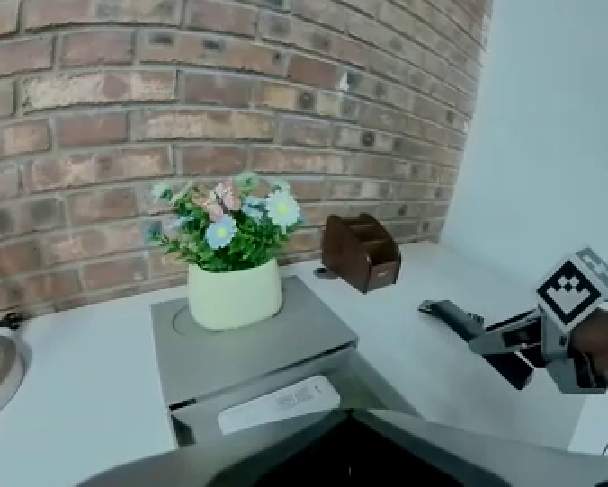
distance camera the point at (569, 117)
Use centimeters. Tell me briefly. I'd say 52.1 centimeters.
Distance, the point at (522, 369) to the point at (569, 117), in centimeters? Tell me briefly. Best guess: 73.9 centimeters.
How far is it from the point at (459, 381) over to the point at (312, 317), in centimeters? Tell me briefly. Looks like 23.9 centimeters.
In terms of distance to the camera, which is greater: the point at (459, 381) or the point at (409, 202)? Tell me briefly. It would be the point at (409, 202).
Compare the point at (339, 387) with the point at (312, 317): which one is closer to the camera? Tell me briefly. The point at (339, 387) is nearer.
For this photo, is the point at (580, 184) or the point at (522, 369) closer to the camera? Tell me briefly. It's the point at (522, 369).
